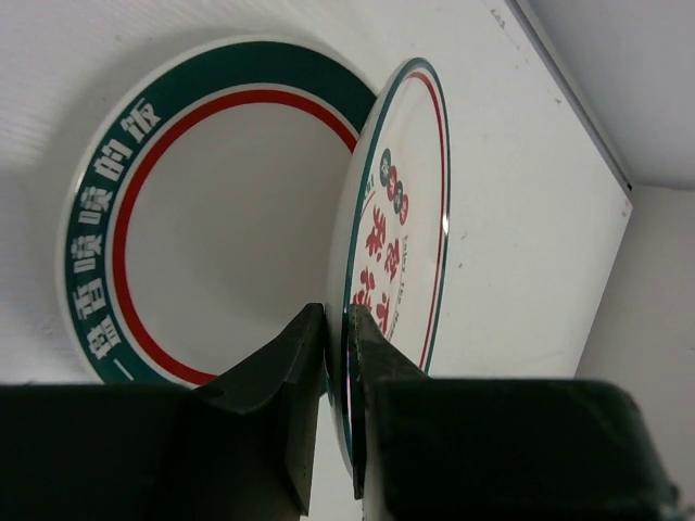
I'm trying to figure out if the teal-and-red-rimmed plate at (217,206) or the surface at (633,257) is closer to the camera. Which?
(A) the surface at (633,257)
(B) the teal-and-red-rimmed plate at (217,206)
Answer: (B) the teal-and-red-rimmed plate at (217,206)
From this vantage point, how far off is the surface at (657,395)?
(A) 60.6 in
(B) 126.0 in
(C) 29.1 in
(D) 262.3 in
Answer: (C) 29.1 in
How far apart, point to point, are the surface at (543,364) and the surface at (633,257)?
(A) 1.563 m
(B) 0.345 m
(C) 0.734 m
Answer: (B) 0.345 m
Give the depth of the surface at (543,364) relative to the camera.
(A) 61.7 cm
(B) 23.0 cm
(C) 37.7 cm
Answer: (A) 61.7 cm
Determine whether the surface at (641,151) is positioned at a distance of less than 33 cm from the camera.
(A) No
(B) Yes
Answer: (A) No
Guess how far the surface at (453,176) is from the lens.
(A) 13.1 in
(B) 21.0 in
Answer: (A) 13.1 in
